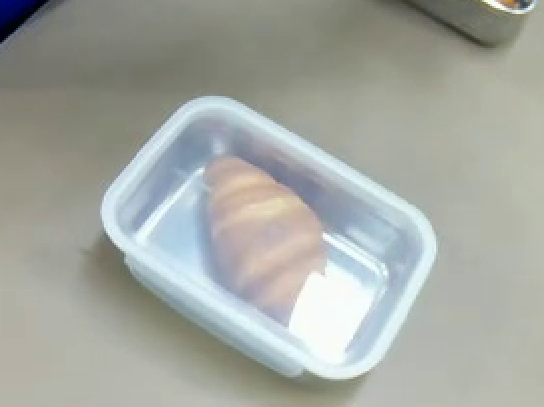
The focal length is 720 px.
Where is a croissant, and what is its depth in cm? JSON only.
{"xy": [268, 234], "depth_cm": 45.2}
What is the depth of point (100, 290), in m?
0.47
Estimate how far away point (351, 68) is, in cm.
58.1
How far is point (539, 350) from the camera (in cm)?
48.4
